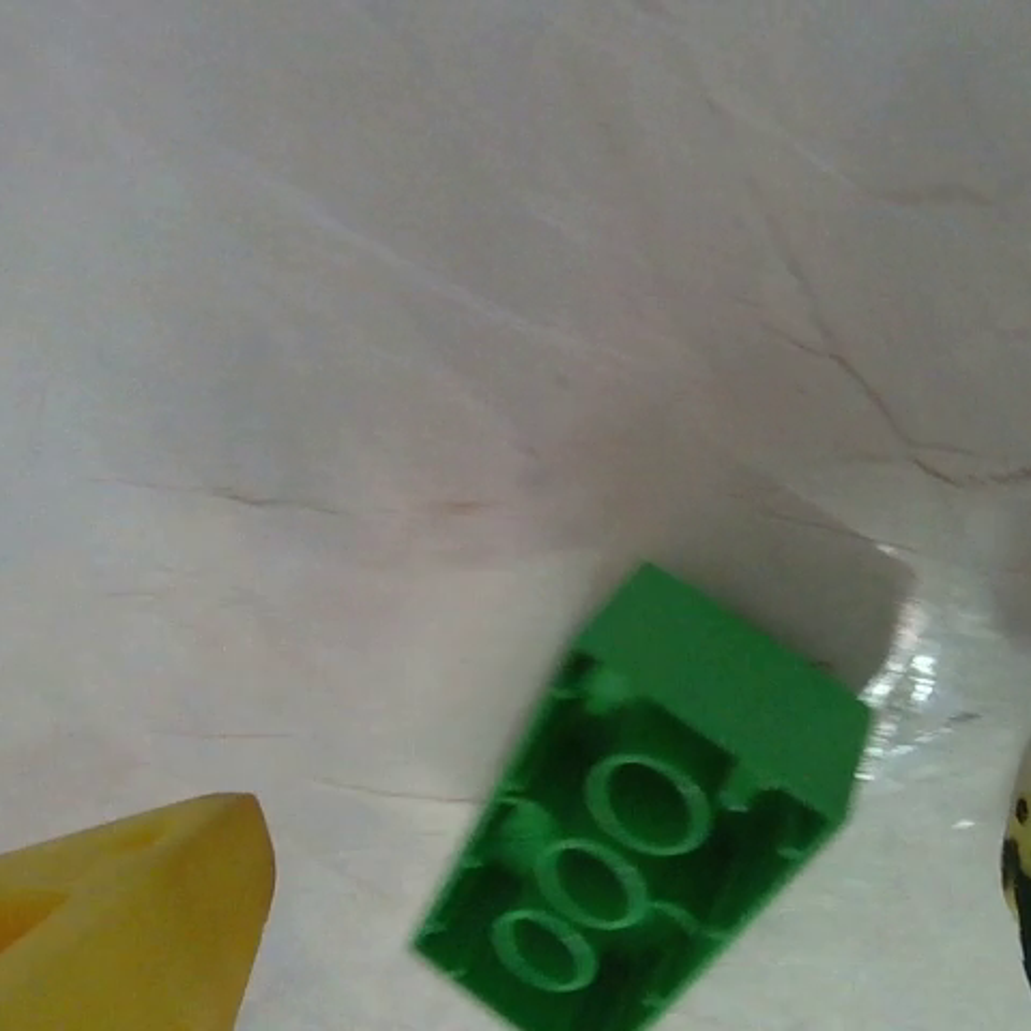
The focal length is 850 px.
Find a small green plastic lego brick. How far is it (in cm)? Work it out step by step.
Pixel: (681, 772)
Opposite edges: (516, 750), (761, 906)
Span in the image = √((761 - 516)² + (906 - 750)²) = 290 px
Physical span ≈ 3.0 cm
Distance from the camera = focal length · physical span / span in the image = 850 · 3.0 / 290 = 8.8 cm
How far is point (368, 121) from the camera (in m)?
0.096
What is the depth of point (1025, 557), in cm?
8.5
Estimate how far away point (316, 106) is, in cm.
9.8
